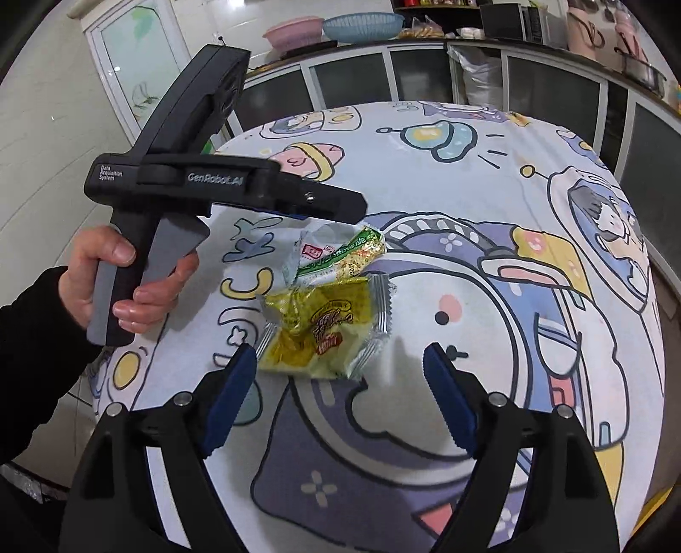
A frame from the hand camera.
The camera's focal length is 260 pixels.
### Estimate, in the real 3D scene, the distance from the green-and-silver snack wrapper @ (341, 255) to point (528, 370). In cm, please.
Around 14.4 centimetres, point to point.

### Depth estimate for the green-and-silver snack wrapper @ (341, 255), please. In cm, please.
It's roughly 17.3 centimetres from the lens.

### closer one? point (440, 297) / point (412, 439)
I'd say point (412, 439).

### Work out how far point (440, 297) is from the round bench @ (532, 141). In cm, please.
It's about 35.4 centimetres.

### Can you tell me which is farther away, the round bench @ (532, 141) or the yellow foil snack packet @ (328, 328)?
The round bench, it's more distant.

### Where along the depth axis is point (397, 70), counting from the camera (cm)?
Maybe 113.1 centimetres.

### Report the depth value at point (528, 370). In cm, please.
Point (528, 370) sits about 12.2 centimetres away.

